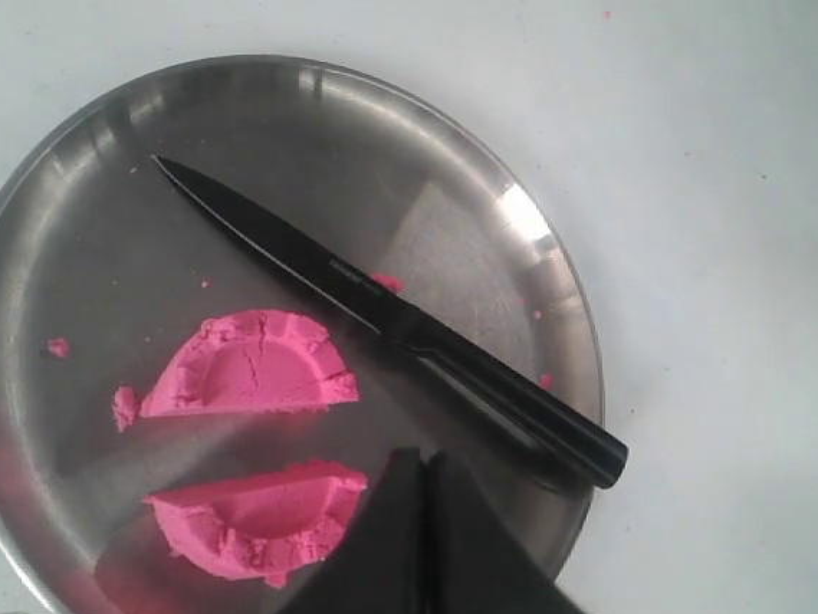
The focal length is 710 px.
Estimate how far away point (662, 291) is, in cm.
39.4
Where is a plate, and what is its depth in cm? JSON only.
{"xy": [92, 255], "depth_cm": 26.3}
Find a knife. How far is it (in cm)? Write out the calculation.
Location: (584, 449)
Endpoints: (157, 164), (620, 472)
Size in the image = sqrt((620 - 157)**2 + (472 - 164)**2) = 556 px
True size ~ 22.9 cm
Depth = focal length * true size / size in the image = 710 * 22.9 / 556 = 29.2 cm
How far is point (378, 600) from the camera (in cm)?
7.4
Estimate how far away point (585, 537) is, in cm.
32.2
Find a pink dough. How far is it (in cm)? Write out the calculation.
Location: (265, 525)
Endpoints: (173, 549), (352, 512)
Size in the image = sqrt((352 - 173)**2 + (549 - 512)**2) = 183 px
True size ~ 6.0 cm
Depth = focal length * true size / size in the image = 710 * 6.0 / 183 = 23.3 cm
